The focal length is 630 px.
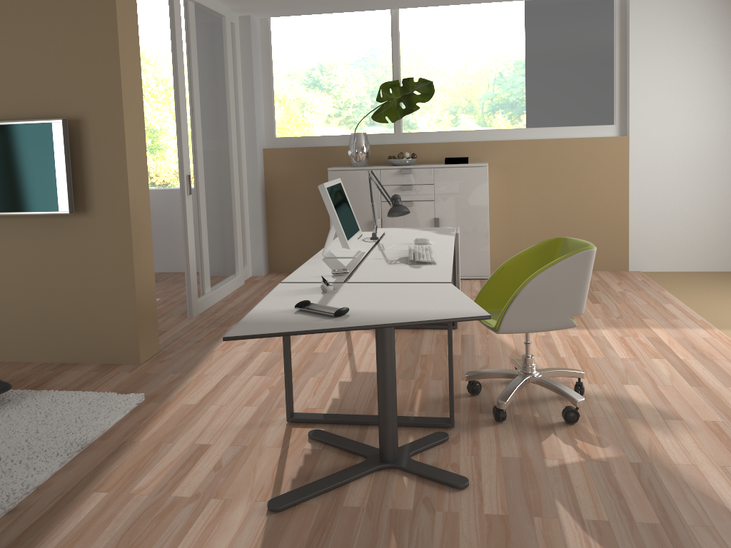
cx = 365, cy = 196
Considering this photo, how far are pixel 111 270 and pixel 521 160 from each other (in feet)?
12.8

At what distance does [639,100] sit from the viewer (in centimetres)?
592

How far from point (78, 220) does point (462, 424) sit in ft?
8.56

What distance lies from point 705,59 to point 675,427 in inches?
163

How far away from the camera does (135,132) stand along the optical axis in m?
3.93

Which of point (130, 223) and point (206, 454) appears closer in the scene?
point (206, 454)

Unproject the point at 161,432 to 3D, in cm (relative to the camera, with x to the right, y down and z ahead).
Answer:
(-97, 112, 298)

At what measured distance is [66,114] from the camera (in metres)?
3.85

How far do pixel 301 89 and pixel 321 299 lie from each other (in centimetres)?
422

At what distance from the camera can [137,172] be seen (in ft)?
12.9

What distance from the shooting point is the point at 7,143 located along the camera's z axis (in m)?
3.80

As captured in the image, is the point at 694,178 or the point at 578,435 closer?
the point at 578,435

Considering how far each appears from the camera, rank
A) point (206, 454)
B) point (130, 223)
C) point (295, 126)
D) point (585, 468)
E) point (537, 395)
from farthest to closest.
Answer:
point (295, 126), point (130, 223), point (537, 395), point (206, 454), point (585, 468)

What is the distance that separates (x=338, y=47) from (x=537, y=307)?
164 inches

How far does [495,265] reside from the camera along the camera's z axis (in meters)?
6.27

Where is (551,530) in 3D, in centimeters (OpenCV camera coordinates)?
(63, 114, 214)

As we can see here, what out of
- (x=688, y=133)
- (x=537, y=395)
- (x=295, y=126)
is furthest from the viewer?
(x=295, y=126)

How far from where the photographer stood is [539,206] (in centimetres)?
615

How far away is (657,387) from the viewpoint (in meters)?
3.30

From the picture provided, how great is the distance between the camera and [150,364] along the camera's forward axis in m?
3.93

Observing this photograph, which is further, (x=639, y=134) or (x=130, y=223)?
(x=639, y=134)

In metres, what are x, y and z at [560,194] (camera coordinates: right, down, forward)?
(1.89, -0.02, 6.12)

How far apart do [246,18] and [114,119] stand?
2772 mm
